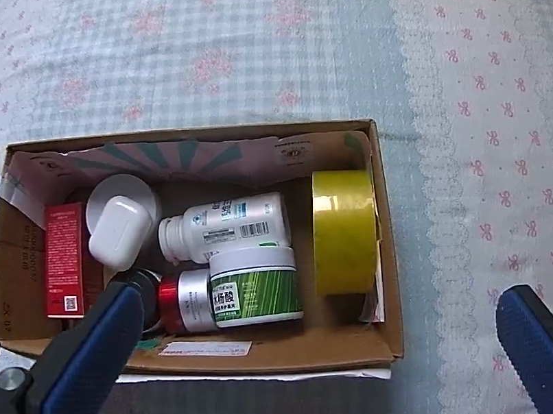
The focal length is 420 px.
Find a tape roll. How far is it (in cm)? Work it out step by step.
Location: (344, 206)
Edge pixels: (342, 170), (347, 293)
Size in the image = √((347 - 342)² + (293 - 170)²) = 123 px
Physical size ≈ 8.6 cm
Distance from the camera = focal length · physical size / size in the image = 420 · 8.6 / 123 = 29.4 cm
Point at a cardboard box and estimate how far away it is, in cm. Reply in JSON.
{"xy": [328, 339], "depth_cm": 28.7}
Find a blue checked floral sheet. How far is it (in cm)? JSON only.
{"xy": [515, 48], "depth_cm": 41.0}
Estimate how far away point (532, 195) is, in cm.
36.3
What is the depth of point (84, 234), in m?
0.326
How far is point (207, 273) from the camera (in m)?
0.316
